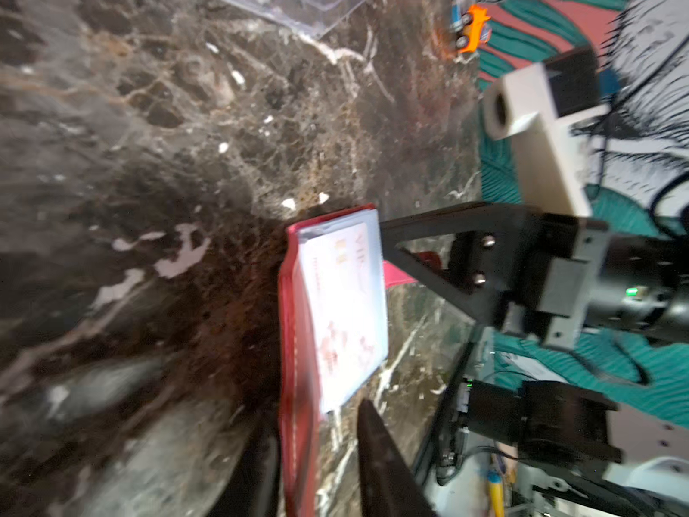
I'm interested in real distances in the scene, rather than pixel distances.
Measured point to point, the spot at pixel [117, 282] and the spot at pixel [139, 255] are 1.0 cm apart.
The camera is separated from the spot at pixel [461, 219] by 17.6 cm.
From the camera's viewpoint, the closer of the spot at pixel [390, 23] and the spot at pixel [139, 255] is the spot at pixel [139, 255].
Given the spot at pixel [317, 243] and the spot at pixel [67, 121], the farther one from the lens is the spot at pixel [317, 243].
The spot at pixel [117, 282] sits 8.2 cm from the camera.
The distance from the camera to the spot at pixel [26, 388] is 6.7 cm.
As the crow flies, the spot at pixel [26, 388] to the spot at pixel [461, 219] is 19.2 cm.
